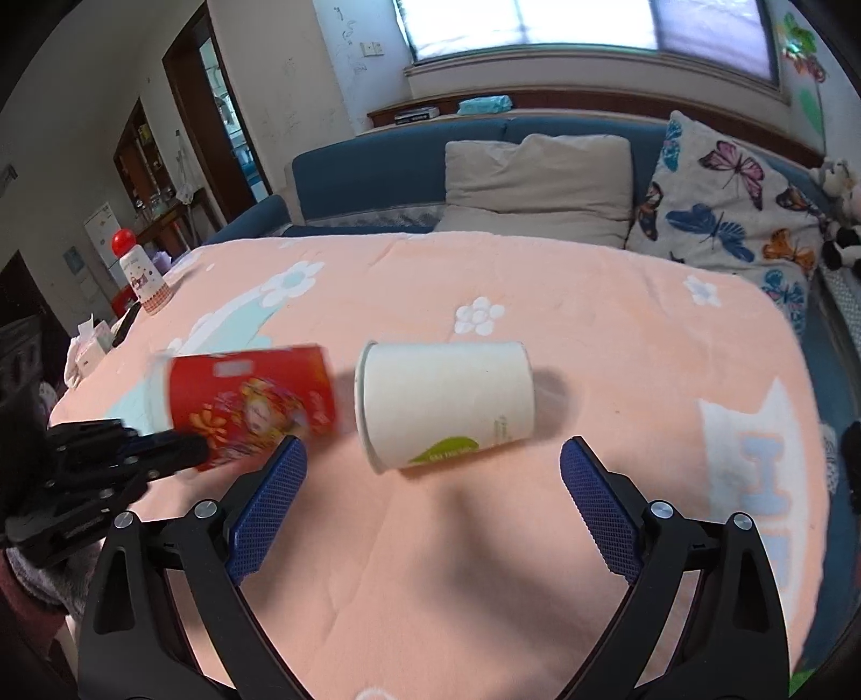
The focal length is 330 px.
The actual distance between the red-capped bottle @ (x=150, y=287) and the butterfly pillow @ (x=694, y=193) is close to 49.1 inches.
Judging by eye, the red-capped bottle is 18.4 inches from the camera.
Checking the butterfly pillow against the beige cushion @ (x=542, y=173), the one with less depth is the butterfly pillow.
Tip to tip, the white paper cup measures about 3.3 inches.
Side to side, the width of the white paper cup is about 2.3 inches.
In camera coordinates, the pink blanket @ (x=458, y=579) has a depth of 5.3 inches.
